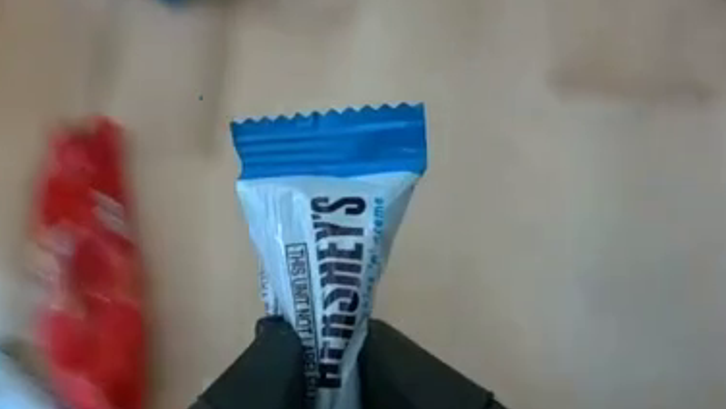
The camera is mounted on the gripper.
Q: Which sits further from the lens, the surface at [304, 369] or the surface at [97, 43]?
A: the surface at [97, 43]
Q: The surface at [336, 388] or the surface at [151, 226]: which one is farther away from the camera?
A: the surface at [151, 226]
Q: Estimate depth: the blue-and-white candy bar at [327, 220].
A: approx. 10.1 cm
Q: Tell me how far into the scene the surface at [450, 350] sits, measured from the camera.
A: approx. 14.7 cm
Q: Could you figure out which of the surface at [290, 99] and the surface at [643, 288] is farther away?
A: the surface at [290, 99]
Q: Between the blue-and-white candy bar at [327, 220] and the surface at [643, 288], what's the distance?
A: approx. 8.1 cm
